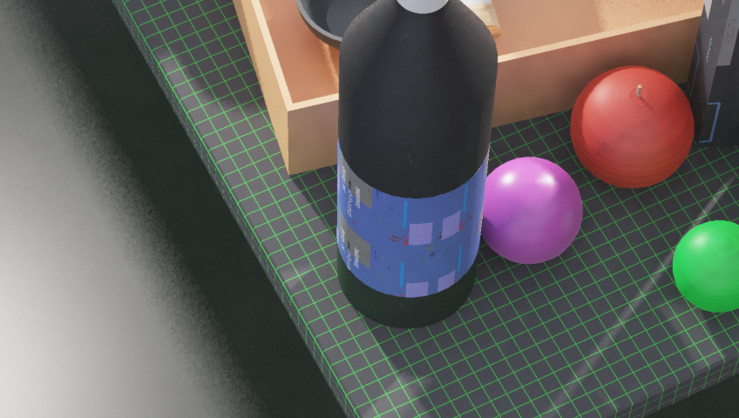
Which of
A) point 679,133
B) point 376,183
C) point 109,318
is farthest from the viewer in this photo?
point 109,318

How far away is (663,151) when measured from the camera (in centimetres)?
160.2

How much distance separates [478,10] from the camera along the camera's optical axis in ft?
5.479

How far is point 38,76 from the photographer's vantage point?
267.3cm

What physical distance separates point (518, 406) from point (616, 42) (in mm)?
243

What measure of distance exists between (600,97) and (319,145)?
0.181 m

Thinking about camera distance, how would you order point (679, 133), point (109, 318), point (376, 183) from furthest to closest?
point (109, 318)
point (679, 133)
point (376, 183)

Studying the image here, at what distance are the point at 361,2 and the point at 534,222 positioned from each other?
0.232m

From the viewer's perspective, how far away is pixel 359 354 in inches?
62.45

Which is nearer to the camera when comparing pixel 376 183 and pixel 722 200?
pixel 376 183

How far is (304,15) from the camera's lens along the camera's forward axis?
1.670m

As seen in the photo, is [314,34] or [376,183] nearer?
[376,183]

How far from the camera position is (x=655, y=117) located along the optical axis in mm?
1598

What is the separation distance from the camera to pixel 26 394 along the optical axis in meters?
2.481

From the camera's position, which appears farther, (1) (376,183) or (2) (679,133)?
(2) (679,133)

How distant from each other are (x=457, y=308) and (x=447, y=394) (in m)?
0.059

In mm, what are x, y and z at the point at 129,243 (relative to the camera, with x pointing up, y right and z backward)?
(-34, -240, -2571)

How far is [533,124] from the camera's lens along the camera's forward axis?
1.677m

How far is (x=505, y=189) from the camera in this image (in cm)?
157.7

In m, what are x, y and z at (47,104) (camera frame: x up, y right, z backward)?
(0.108, -0.332, -2.656)

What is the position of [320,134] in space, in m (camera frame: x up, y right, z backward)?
(0.047, -0.031, -1.622)

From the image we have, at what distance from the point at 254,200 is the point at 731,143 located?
12.26 inches

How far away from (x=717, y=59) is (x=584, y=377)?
212 millimetres
